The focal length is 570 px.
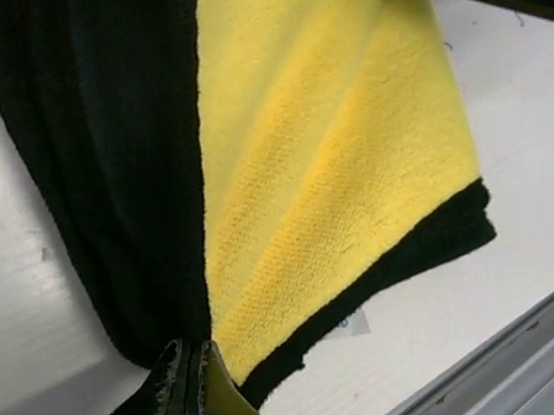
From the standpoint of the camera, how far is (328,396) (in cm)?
20.3

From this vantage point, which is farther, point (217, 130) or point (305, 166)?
point (305, 166)

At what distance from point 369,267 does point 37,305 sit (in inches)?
4.41

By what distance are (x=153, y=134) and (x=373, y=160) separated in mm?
83

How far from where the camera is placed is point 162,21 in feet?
0.481

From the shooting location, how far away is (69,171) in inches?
5.52

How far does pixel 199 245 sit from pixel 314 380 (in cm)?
7.6

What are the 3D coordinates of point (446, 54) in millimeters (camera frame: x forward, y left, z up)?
(221, -62, 56)

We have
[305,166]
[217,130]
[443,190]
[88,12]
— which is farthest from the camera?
[443,190]

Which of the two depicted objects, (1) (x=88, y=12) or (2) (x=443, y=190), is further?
(2) (x=443, y=190)

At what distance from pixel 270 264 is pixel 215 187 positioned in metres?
0.032

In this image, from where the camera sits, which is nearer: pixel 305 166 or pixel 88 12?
pixel 88 12

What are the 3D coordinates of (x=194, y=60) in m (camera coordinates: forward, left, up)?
(0.155, 0.022, 0.039)

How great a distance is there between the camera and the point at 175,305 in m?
0.152

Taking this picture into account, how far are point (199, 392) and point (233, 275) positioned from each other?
72mm

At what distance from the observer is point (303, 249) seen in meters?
0.187

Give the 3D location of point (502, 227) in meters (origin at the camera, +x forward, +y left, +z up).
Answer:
(0.262, -0.100, -0.010)

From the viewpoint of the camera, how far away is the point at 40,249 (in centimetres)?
14.3

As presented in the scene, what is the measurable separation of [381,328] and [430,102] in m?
0.085

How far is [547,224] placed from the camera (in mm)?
284

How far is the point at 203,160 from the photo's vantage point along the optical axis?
16.3 centimetres

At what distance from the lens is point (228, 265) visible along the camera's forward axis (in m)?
0.171

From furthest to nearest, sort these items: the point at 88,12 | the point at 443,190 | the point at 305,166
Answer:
1. the point at 443,190
2. the point at 305,166
3. the point at 88,12
